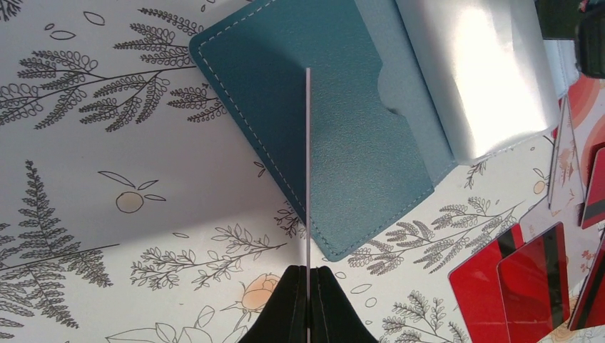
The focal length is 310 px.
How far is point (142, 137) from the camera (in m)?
0.103
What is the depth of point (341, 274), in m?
0.144
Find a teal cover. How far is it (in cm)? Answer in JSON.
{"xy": [282, 36], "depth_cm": 10.9}
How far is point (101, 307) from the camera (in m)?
0.113
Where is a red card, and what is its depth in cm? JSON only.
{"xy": [473, 278], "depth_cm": 17.5}
